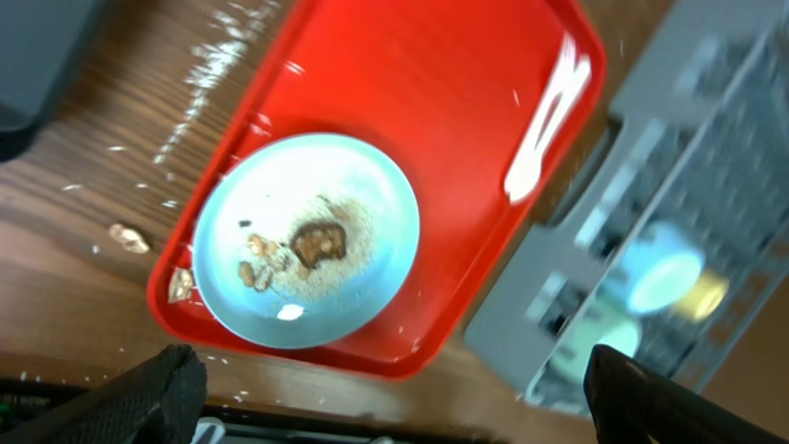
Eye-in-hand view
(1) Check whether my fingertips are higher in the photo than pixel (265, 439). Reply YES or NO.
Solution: YES
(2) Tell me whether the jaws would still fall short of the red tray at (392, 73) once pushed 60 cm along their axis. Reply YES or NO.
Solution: NO
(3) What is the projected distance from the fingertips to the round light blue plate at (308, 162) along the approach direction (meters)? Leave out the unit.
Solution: 0.223
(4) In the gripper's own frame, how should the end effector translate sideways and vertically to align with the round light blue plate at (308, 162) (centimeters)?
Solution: left 6.5 and down 2.0
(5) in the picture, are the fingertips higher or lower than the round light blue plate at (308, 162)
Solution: lower
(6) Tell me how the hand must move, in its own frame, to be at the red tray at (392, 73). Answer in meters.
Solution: left 0.002, up 0.039 and forward 0.267
